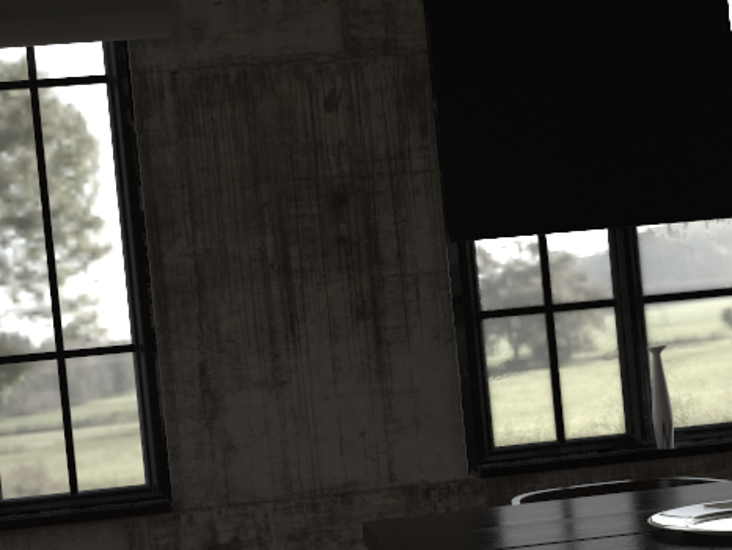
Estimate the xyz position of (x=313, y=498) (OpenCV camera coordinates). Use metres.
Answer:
(-0.20, 0.86, 5.31)

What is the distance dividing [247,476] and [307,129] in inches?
53.1

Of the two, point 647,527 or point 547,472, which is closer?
point 647,527

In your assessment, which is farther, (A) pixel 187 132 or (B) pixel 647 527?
(A) pixel 187 132

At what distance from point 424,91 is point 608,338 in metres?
1.22

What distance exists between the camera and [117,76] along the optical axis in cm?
539

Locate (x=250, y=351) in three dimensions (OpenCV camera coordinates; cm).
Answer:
(-44, 29, 531)

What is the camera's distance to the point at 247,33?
212 inches

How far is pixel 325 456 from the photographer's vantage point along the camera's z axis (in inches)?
209

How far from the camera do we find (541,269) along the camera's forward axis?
219 inches

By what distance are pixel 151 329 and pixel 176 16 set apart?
3.90ft

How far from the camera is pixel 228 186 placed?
534cm

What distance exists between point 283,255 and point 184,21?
0.96 meters

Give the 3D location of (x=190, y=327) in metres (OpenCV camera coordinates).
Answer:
(-0.66, 0.20, 5.29)

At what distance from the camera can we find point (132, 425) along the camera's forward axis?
211 inches

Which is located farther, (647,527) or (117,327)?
(117,327)

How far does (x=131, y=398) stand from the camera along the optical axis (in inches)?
211

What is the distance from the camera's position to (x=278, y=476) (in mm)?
5297

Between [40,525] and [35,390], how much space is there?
522mm

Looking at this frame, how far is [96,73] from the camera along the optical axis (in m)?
5.42

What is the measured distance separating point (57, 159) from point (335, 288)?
1169 mm
